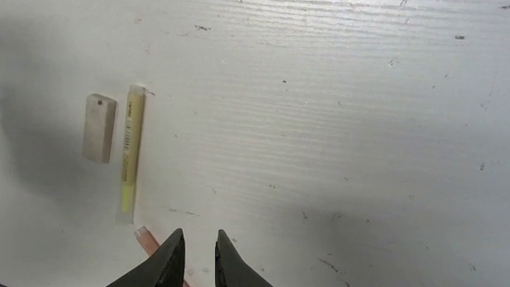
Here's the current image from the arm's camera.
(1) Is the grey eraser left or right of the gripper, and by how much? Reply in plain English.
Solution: From here, 0.088 m to the left.
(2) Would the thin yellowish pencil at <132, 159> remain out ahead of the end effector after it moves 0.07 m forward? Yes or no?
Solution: Yes.
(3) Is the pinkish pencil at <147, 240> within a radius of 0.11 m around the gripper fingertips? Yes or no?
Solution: No.
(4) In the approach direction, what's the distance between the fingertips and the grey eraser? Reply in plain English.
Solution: Around 0.144 m forward.
